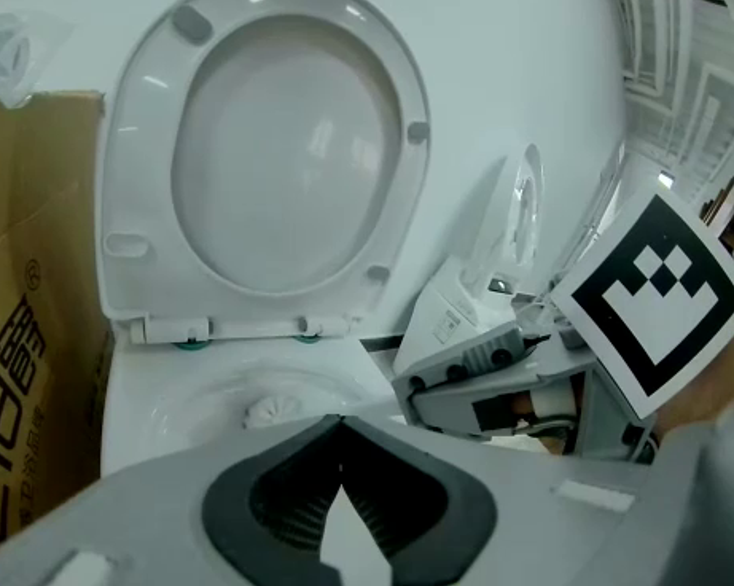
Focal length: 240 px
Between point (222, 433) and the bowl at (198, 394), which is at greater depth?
point (222, 433)
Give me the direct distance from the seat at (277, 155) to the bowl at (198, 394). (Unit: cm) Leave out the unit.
28.9
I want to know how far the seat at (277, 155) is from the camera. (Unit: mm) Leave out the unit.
212
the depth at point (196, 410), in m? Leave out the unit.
0.247
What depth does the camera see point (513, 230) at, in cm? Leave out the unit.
66.9
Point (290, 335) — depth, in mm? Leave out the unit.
327
